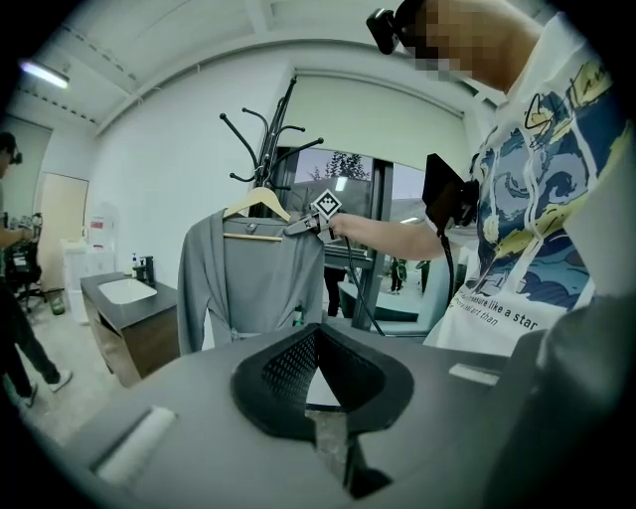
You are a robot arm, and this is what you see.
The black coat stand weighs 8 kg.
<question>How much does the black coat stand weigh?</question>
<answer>8 kg</answer>
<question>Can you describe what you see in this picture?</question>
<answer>In a room with white walls, a person in a patterned shirt reaches out with a handheld gripper toward a grey garment on a hanger, near a black coat stand, while another person stands at the far left.</answer>
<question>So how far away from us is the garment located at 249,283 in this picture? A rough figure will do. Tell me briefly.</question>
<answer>Along the camera's viewing axis, the garment located at 249,283 is 0.44m out.</answer>
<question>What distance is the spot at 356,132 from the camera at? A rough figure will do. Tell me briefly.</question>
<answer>The spot at 356,132 is at a depth of 0.81m.</answer>
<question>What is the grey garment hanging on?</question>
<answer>The grey garment is on a light wooden hanger.</answer>
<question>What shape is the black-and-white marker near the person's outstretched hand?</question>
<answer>It is a square, tilted so that it looks like a diamond.</answer>
